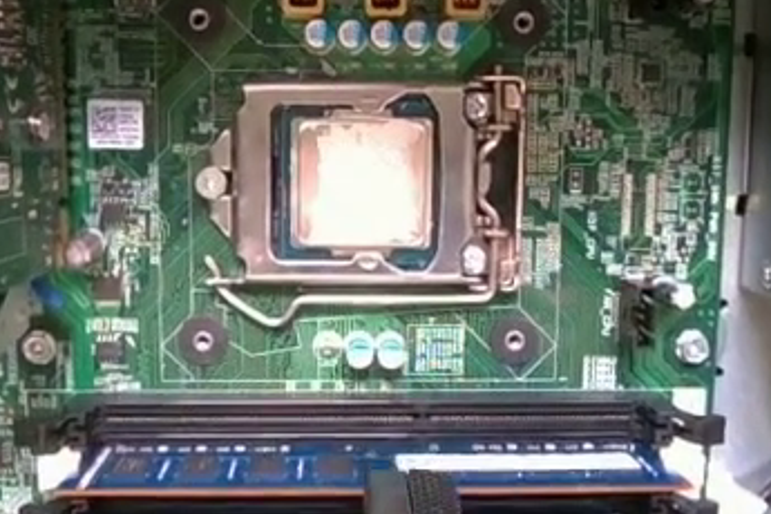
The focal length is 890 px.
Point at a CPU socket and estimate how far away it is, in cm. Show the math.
Location: (343, 188)
Endpoints: (211, 205), (519, 193)
Span in pixels = sqrt((519 - 211)^2 + (205 - 193)^2) = 308 px
True span ≈ 7.2 cm
Depth = focal length * true span / span in pixels = 890 * 7.2 / 308 = 20.8 cm
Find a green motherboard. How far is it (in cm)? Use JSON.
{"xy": [358, 115], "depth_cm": 20.3}
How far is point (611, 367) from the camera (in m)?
0.216
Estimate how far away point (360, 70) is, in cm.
20.4
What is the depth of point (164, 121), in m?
0.206
